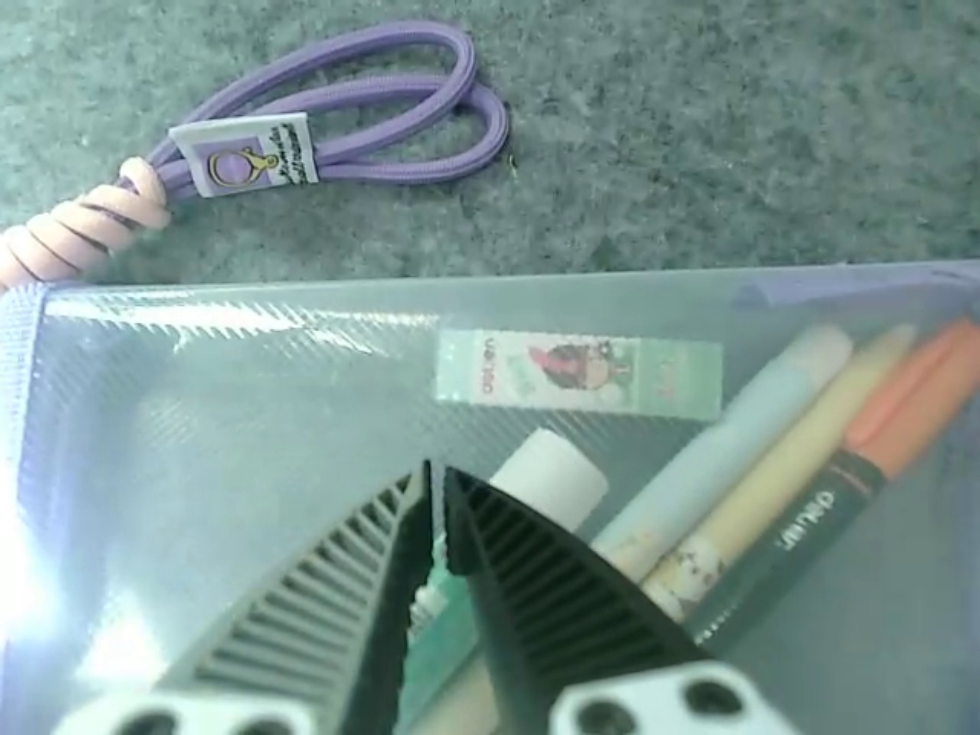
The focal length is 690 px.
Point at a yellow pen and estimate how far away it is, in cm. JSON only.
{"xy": [797, 461], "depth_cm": 14.5}
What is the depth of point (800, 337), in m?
0.15
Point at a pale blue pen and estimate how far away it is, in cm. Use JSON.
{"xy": [735, 444], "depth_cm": 14.5}
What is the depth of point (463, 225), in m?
0.17
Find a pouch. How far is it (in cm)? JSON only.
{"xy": [201, 415], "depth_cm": 15.9}
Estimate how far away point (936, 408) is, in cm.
14.4
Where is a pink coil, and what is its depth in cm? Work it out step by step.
Location: (77, 230)
Opposite edges: (61, 203), (99, 267)
Apparent size = √((99 − 61)² + (267 − 203)²) = 74 px
Real size ≈ 1.6 cm
Distance = focal length × real size ÷ apparent size = 690 × 1.6 ÷ 74 = 14.9 cm
